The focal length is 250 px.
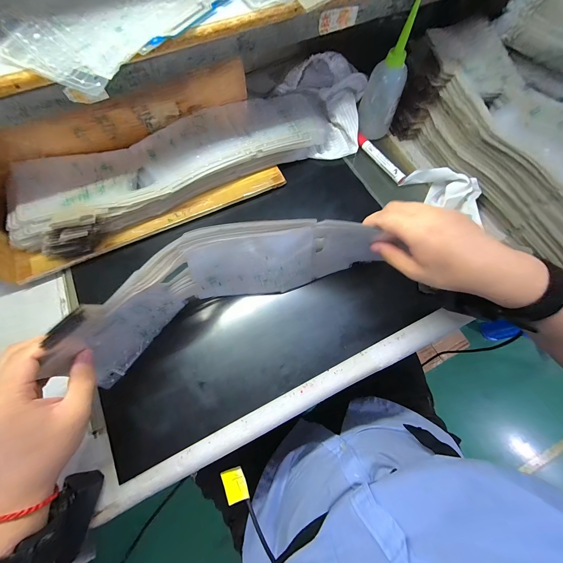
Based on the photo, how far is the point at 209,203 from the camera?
0.395 m

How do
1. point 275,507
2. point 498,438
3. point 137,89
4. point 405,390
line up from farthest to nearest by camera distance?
point 498,438 → point 405,390 → point 275,507 → point 137,89

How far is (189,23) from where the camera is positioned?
241mm

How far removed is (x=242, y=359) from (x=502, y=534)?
28.7cm

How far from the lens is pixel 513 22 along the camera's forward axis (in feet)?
1.183

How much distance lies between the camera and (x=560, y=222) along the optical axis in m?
0.324

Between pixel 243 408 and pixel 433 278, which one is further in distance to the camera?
pixel 243 408

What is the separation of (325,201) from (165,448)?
41.4 cm

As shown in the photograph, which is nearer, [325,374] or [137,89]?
[325,374]

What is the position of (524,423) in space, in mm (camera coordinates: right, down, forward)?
(994, 582, 1002)

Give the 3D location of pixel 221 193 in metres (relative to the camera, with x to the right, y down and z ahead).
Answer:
(-0.099, -0.145, 0.405)

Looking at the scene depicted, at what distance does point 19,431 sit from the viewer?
0.195 m

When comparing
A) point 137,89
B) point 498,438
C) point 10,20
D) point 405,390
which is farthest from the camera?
point 498,438

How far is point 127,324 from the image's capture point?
0.282 metres

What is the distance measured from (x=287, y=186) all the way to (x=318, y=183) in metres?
0.058

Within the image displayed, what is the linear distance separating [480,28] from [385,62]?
177 millimetres

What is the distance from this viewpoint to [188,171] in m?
0.360

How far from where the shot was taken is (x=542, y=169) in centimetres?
32.0

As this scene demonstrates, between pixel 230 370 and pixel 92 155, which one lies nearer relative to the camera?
pixel 230 370

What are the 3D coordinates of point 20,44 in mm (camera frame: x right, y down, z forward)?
(-238, -216, 223)

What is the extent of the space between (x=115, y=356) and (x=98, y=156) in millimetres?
304

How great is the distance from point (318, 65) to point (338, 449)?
0.686m

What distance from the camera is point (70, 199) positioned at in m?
0.341
